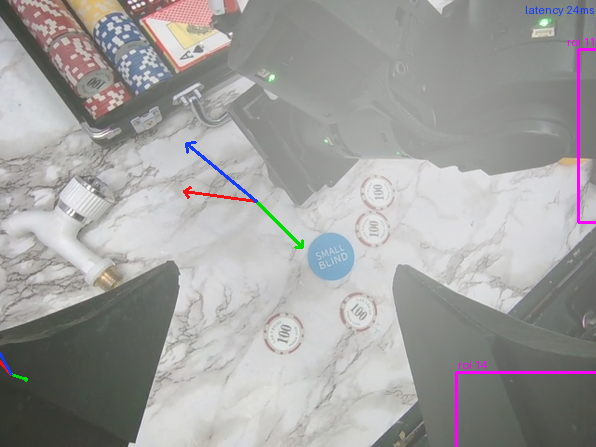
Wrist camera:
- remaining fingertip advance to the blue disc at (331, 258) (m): 0.140
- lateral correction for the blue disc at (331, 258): right
